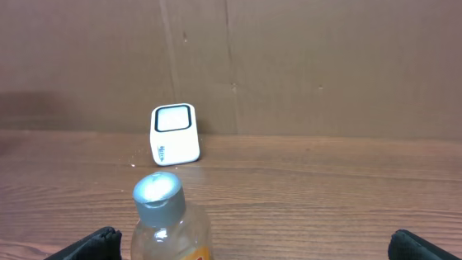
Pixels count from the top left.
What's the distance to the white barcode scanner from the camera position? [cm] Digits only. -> 51
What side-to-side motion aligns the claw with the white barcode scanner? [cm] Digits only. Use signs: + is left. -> 17
